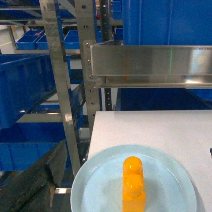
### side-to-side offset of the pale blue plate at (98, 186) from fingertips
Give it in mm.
46 millimeters left.

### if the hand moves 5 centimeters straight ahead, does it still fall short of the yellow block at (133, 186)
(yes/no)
Yes.

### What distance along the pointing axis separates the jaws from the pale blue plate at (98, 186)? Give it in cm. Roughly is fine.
11 centimeters.

